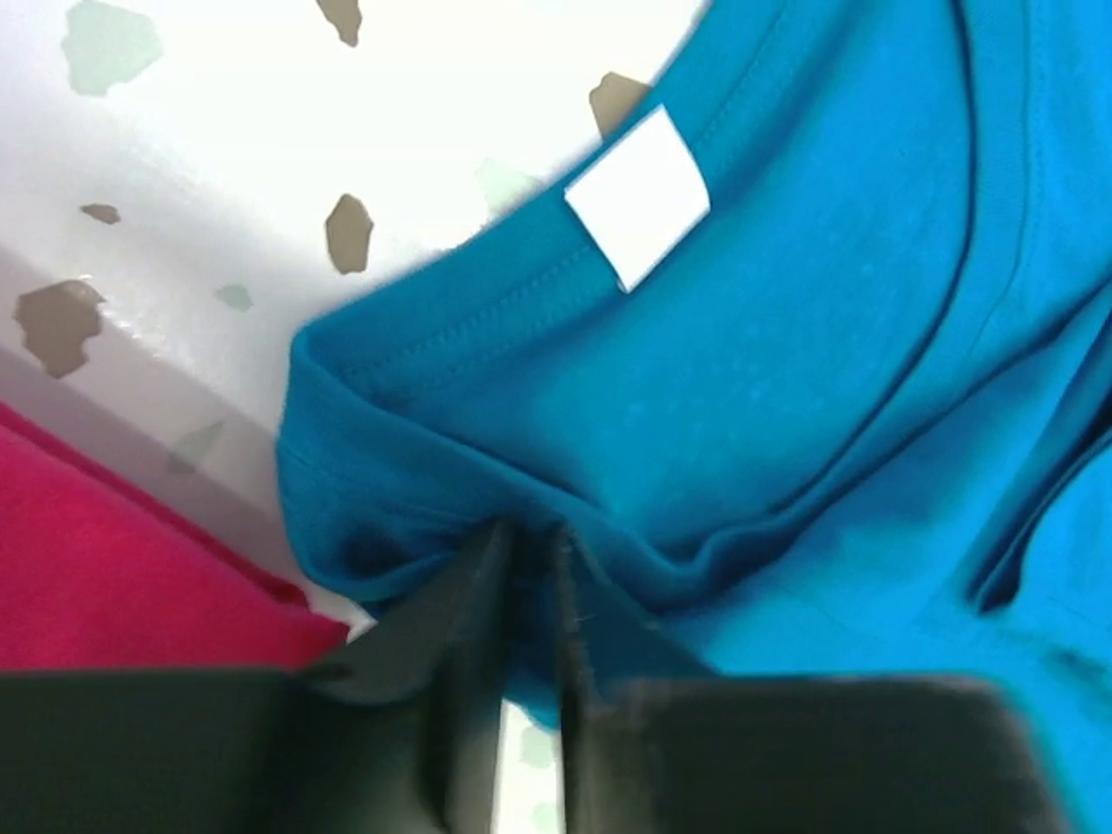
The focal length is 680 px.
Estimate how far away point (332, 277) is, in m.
0.124
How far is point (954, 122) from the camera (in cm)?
15.6
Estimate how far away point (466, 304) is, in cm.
13.0
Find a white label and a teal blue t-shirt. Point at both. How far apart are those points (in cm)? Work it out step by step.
White label: pixel (638, 200), depth ~ 13.5 cm
Teal blue t-shirt: pixel (824, 442), depth ~ 16.8 cm
Difference across the image ~ 7.0 cm
Depth difference = 16.8 - 13.5 = 3.3 cm
Distance = sqrt(difference across the image**2 + depth difference**2) = sqrt(7.0**2 + 3.3**2) = 7.7 cm
